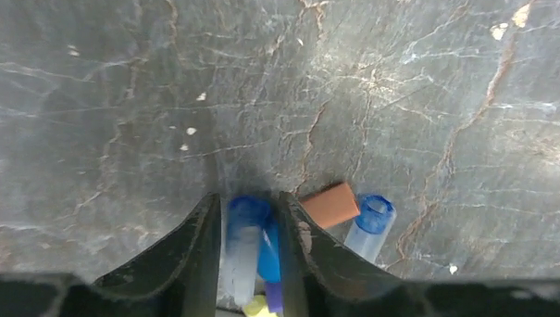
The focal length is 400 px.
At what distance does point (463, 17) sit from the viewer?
124 millimetres

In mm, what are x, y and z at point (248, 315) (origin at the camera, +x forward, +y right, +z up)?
(184, -15, -72)

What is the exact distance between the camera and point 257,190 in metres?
0.15

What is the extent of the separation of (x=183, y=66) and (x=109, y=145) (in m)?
0.04

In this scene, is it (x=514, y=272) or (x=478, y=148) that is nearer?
(x=478, y=148)

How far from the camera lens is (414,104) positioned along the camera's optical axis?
0.14 meters

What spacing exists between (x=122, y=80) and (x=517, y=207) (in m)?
0.16

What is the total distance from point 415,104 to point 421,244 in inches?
2.66

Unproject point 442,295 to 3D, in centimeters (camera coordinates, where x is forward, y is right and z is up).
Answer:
(3.5, 1.4, -1.2)

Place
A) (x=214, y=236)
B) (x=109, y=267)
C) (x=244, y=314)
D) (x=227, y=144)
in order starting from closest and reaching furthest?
(x=214, y=236)
(x=227, y=144)
(x=109, y=267)
(x=244, y=314)

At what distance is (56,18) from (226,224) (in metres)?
0.09

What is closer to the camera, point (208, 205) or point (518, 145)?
point (208, 205)

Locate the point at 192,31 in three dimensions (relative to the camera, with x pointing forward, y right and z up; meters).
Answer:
(0.120, -0.027, 0.039)

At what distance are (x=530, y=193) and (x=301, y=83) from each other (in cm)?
10.5

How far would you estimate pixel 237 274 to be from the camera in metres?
0.17

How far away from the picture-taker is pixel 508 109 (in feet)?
0.47

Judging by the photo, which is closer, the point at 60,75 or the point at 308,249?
the point at 308,249

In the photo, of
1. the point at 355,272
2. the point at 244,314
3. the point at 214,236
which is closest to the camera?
the point at 355,272

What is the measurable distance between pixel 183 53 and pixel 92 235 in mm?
89

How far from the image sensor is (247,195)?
6.08 inches

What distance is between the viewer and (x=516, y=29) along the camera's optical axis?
0.13 meters

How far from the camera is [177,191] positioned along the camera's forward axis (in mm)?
151

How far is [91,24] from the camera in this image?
0.12m
